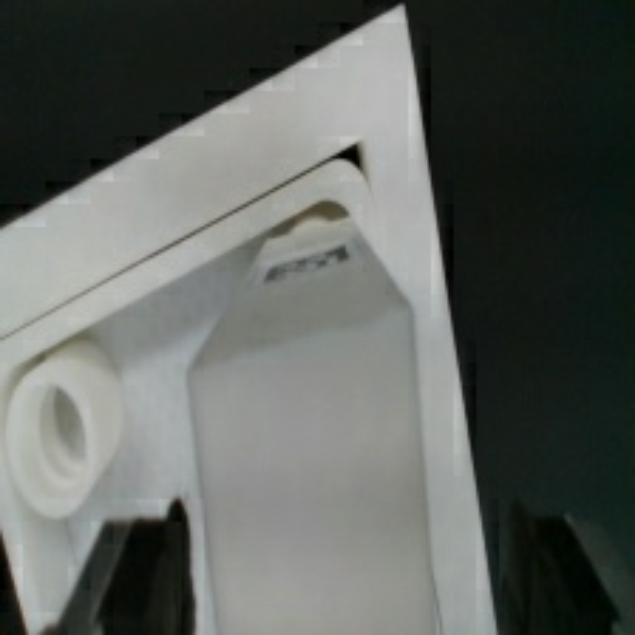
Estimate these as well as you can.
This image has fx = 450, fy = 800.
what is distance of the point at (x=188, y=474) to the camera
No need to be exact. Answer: 8 inches
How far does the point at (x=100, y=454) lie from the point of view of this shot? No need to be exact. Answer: 7 inches
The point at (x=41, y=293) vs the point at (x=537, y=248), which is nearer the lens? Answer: The point at (x=41, y=293)
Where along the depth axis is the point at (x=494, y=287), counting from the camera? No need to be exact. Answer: 8 inches
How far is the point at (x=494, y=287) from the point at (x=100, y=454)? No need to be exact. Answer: 6 inches
